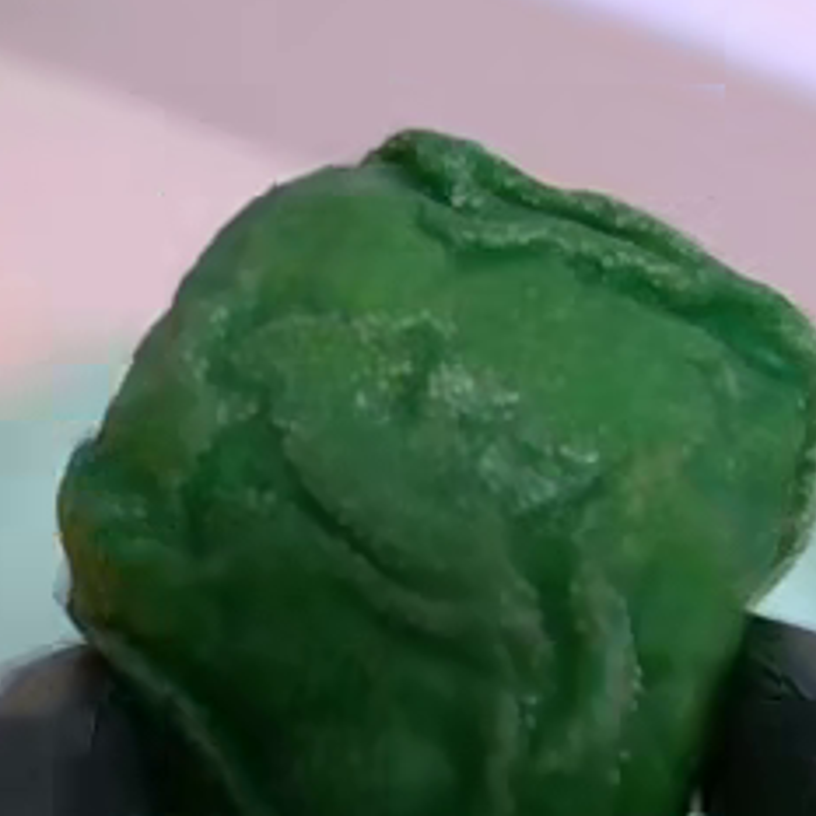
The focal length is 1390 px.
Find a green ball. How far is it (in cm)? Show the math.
Pixel: (443, 485)
Opposite edges: (102, 423), (720, 688)
Size in the image = √((720 - 102)² + (688 - 423)²) = 672 px
Physical size ≈ 4.2 cm
Distance from the camera = focal length · physical size / size in the image = 1390 · 4.2 / 672 = 8.7 cm
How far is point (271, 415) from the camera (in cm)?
8.3
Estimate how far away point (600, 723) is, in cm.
8.0
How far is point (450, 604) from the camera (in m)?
0.079
